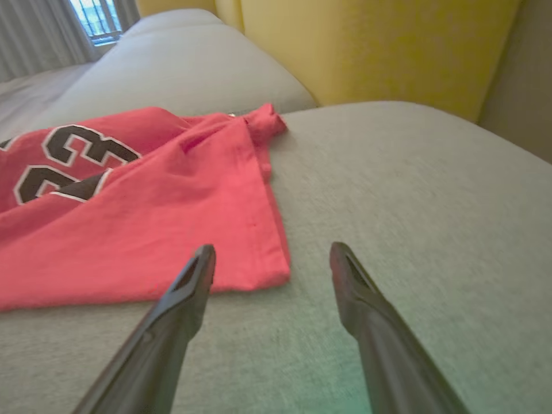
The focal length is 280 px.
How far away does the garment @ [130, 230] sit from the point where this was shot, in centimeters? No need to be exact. roughly 19 centimeters
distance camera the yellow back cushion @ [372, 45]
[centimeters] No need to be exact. roughly 45 centimeters
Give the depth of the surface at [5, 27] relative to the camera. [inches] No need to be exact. roughly 103 inches
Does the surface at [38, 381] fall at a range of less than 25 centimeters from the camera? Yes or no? yes
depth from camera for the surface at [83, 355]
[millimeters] roughly 125 millimeters
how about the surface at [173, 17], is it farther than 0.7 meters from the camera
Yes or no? yes
